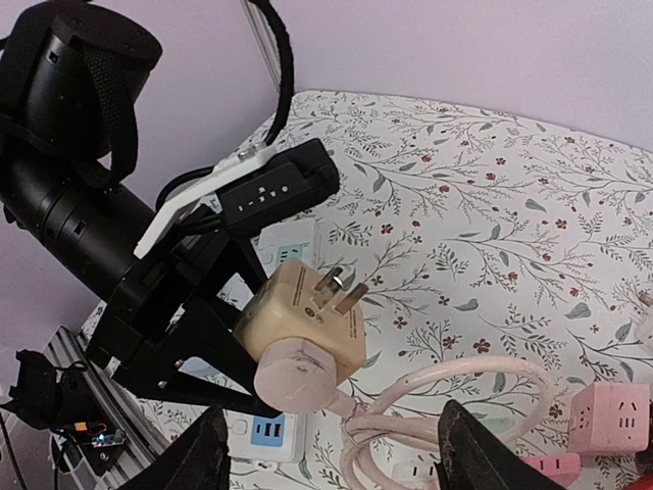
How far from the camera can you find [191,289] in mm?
153

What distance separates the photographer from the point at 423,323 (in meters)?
0.360

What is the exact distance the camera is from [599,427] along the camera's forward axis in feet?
0.630

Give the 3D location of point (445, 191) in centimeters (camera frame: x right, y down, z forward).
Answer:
(16.4, -7.3, 46.5)

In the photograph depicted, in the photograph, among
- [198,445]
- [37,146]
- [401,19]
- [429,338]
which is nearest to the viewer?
[198,445]

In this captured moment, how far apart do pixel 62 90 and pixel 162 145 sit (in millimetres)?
570

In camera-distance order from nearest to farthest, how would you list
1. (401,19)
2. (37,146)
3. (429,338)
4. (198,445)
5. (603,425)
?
1. (198,445)
2. (37,146)
3. (603,425)
4. (429,338)
5. (401,19)

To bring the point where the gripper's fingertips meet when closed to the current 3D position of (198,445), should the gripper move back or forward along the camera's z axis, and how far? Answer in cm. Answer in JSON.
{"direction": "back", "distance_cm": 2.2}

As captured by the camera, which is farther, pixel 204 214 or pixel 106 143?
pixel 204 214

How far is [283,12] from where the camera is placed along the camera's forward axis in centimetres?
63.0

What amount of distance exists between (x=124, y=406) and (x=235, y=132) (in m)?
0.600

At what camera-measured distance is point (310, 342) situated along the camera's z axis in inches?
5.92

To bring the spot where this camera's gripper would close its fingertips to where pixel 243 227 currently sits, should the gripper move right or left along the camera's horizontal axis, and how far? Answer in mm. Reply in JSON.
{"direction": "left", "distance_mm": 37}

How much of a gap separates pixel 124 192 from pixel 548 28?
0.575m

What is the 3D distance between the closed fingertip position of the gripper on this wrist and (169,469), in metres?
0.049

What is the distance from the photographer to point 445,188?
47.0cm

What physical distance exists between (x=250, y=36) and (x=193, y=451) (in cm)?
81.3

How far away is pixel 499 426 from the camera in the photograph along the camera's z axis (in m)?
0.269

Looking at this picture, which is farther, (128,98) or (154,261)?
(154,261)

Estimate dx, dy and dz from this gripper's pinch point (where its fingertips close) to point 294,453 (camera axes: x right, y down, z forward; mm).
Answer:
(-32, 143, 190)

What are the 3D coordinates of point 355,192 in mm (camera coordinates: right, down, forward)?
(41, -76, 513)

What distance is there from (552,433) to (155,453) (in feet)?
1.463

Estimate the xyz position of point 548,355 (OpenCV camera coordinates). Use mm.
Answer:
(225, 114, 293)

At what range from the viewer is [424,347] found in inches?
13.46

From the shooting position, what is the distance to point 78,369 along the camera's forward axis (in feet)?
1.409

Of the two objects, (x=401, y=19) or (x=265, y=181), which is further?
(x=401, y=19)

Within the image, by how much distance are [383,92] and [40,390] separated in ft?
2.540
